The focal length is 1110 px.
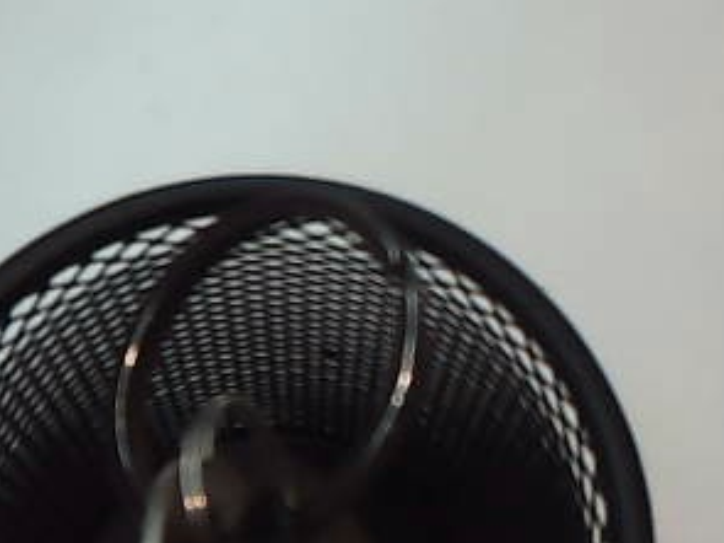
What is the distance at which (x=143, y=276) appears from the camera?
15.1cm

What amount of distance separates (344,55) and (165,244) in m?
0.135

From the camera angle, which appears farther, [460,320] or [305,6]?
[305,6]

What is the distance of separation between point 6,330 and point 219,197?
0.032 metres

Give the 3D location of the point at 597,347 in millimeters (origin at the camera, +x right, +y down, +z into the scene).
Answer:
(52, 17, 242)

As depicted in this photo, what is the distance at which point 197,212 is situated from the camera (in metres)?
0.144

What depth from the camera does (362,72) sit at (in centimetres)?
27.1

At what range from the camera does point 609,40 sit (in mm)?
280

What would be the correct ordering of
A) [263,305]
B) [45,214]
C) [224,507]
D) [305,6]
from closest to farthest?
[224,507] → [263,305] → [45,214] → [305,6]

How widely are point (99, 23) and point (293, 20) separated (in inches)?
1.83

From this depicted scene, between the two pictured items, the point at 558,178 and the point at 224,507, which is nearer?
the point at 224,507

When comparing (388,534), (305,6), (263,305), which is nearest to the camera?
(263,305)

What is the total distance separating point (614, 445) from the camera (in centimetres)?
13.0

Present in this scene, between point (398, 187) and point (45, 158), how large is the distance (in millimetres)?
80

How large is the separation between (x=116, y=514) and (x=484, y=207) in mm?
107

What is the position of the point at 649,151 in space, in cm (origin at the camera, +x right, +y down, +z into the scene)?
(6.9, -2.9, 26.6)

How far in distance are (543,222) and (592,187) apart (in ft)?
0.051

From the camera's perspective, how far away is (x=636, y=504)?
0.418 ft

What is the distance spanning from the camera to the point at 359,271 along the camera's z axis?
156mm

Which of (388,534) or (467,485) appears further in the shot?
(388,534)

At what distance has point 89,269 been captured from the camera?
14.6 cm

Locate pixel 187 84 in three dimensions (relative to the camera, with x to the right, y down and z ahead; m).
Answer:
(-0.041, -0.044, 0.266)

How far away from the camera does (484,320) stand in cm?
14.5
